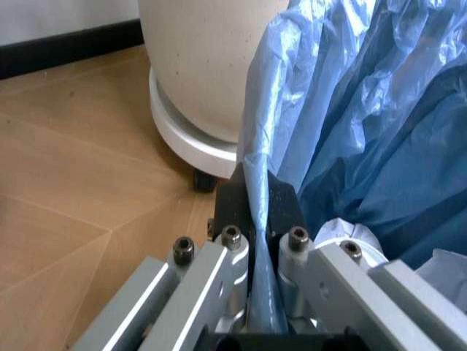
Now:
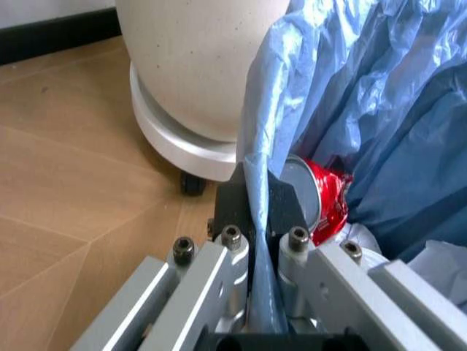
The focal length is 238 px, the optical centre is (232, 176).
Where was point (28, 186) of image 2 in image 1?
[57, 178]
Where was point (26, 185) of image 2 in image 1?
[55, 178]
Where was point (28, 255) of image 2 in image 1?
[57, 239]
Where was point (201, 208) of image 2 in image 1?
[211, 205]
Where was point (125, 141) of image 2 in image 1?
[143, 141]
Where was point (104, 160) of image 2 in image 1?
[124, 158]
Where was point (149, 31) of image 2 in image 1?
[170, 42]
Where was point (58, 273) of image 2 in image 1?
[83, 256]
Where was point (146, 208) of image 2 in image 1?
[161, 203]
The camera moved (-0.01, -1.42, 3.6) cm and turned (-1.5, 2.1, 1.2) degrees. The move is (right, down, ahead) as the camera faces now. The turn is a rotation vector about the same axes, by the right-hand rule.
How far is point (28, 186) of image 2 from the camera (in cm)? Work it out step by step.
Match in image 1: (57, 178)
Lens distortion: small
Without the rotation = (57, 178) rotated by (1.5, -2.1, -1.2) degrees = (43, 176)
Shift in x = 43 − 28 = 15 px
Pixels from centre = 43 − 232 = -189 px
Depth = (focal length × move right − pixels from centre × move ahead) ÷ shift = (238 × (-0.01) − (-189) × 3.6) ÷ 15 = (-2.38 − (-680.4)) ÷ 15 = 678.02 ÷ 15 = 45.2 cm
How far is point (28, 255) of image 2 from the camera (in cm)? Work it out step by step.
Match in image 1: (57, 239)
Lens distortion: small, but non-square pixels can throw off triangulation
Depth by eye ≈ 39.4 cm
